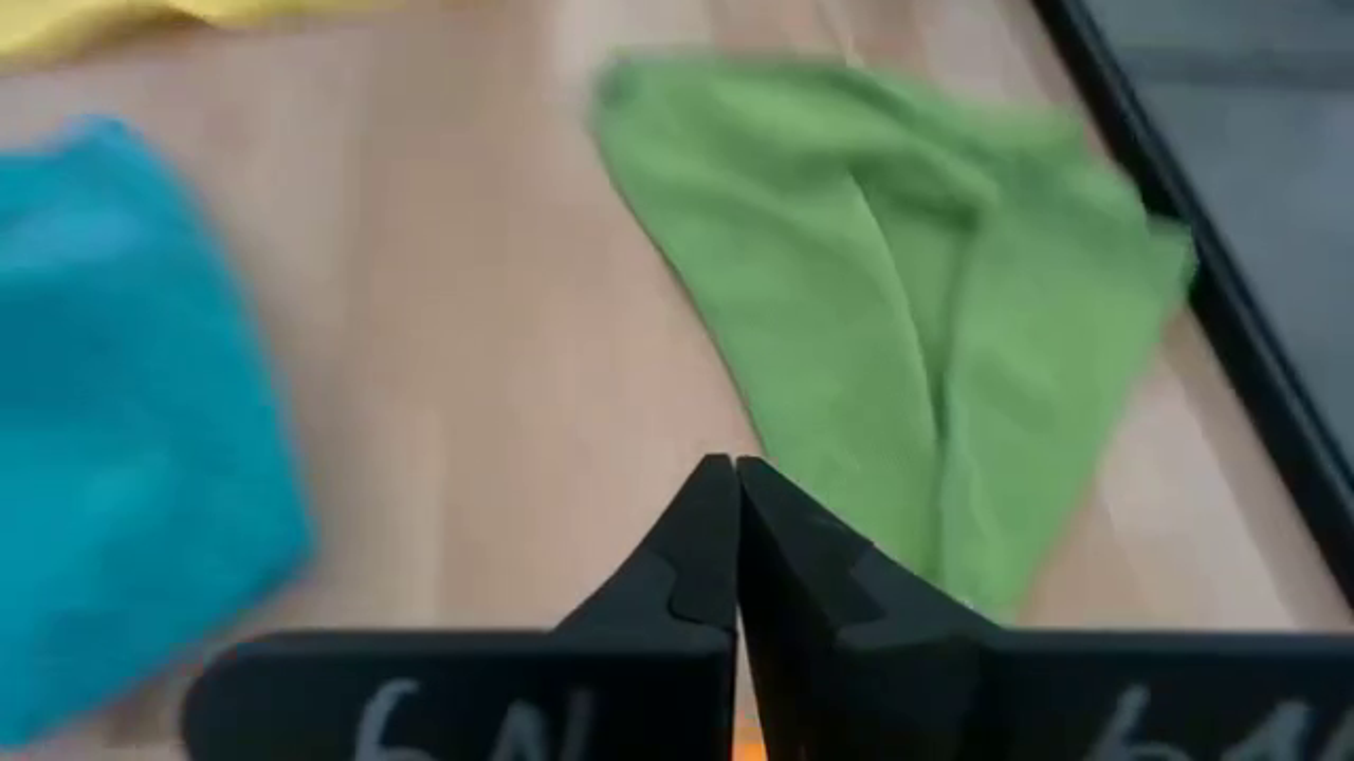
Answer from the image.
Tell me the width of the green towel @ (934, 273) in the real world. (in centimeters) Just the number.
27.8
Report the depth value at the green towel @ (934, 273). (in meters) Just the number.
0.326
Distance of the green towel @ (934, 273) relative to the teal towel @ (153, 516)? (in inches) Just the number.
12.6
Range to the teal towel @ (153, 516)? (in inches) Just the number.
8.0
